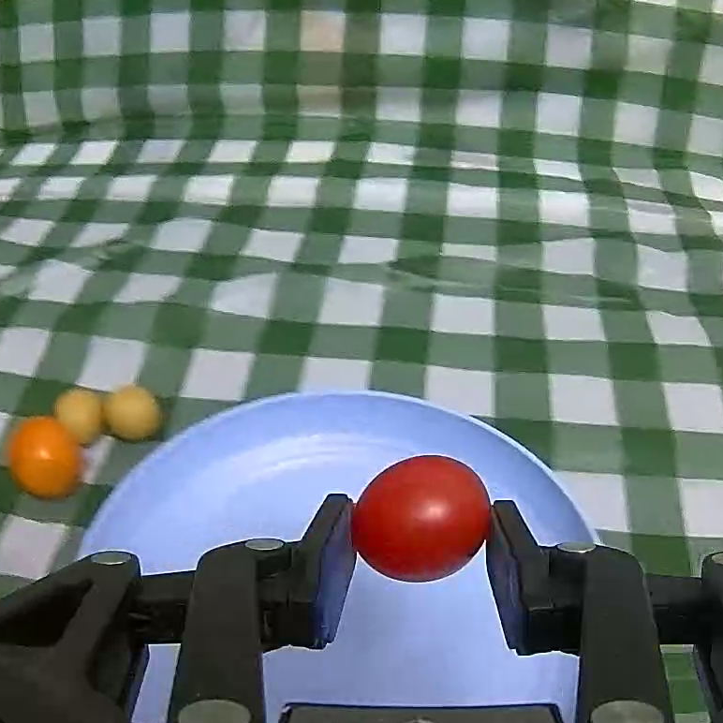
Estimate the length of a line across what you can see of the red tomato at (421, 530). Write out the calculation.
Actual size ≈ 2.5 cm
Edges: (421, 455), (421, 582)
Size in the image = 582 − 455 = 127 px
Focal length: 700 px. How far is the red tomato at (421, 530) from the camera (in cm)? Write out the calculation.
Distance = focal length × actual size ÷ size in the image = 700 × 2.5 ÷ 127 = 13.8 cm
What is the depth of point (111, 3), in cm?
46.8
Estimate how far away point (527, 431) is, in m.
0.33
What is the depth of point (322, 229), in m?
0.44
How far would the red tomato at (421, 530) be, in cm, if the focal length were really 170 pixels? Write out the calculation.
Distance = focal length × actual size ÷ size in the image = 170 × 2.5 ÷ 127 = 3.3 cm
